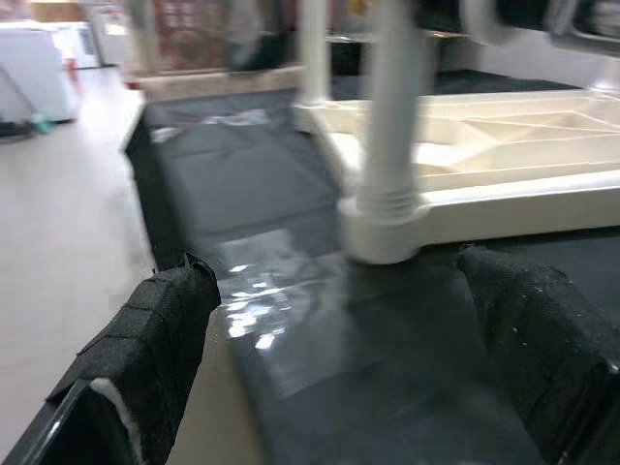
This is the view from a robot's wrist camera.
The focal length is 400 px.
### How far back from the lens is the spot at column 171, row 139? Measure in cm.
about 56 cm

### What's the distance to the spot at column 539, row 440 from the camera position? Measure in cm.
about 7 cm

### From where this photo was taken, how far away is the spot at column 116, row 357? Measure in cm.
about 6 cm

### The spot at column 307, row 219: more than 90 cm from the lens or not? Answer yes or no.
no

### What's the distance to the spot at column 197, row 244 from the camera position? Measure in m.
about 0.32 m

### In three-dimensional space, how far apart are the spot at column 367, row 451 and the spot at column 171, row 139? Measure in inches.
about 20 in

